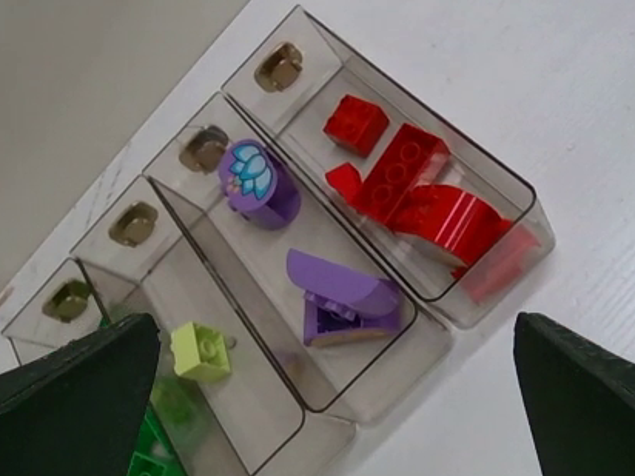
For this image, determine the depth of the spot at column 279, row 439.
Depth: 37.2 cm.
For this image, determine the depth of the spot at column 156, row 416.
Depth: 35.0 cm.
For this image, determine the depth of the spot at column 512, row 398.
Depth: 31.1 cm.
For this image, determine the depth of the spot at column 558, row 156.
Depth: 34.8 cm.
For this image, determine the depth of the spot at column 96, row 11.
Depth: 48.3 cm.
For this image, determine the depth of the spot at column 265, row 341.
Depth: 33.2 cm.
